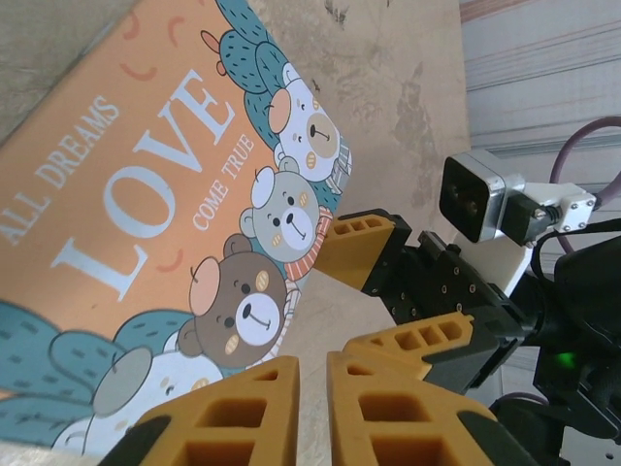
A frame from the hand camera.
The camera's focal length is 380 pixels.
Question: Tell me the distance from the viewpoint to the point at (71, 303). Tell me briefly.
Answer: The camera is 11.2 centimetres from the point at (71, 303).

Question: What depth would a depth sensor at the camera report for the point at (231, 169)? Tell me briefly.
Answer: I'd say 15.5 centimetres.

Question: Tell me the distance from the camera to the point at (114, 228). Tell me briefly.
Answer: It's 12.1 centimetres away.

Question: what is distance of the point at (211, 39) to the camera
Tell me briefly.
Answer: Close to 14.5 centimetres.

